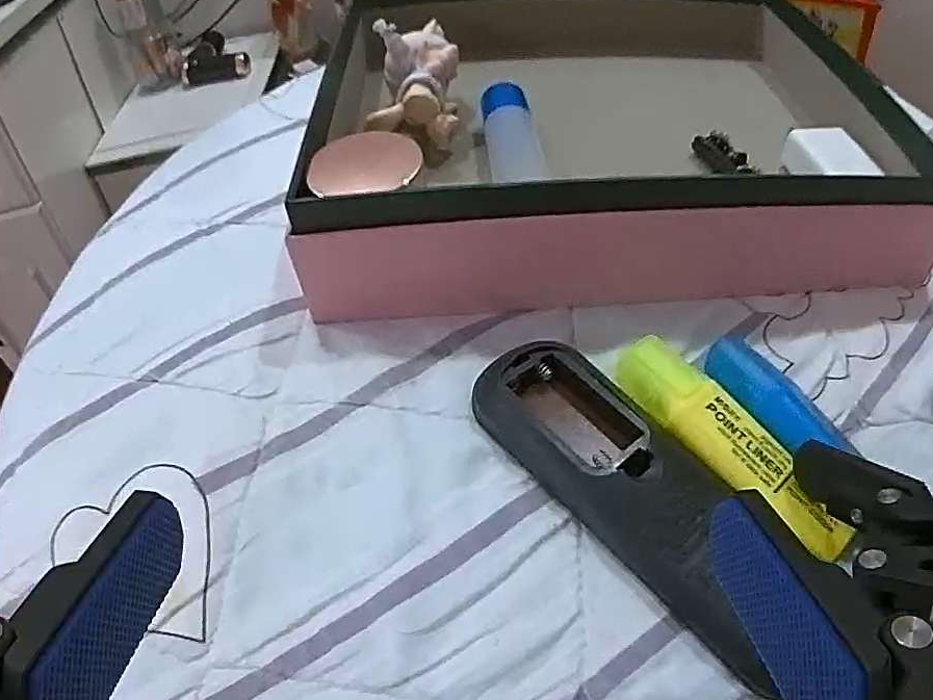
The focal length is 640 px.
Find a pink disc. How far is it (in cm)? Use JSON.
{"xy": [363, 164], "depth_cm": 23.3}
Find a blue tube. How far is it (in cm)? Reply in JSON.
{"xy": [512, 135], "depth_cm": 28.1}
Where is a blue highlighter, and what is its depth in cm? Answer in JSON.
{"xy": [761, 392], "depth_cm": 19.5}
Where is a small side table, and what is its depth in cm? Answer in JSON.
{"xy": [174, 117], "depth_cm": 96.5}
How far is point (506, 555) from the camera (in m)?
0.180
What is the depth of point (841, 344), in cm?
22.0
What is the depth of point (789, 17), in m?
0.330
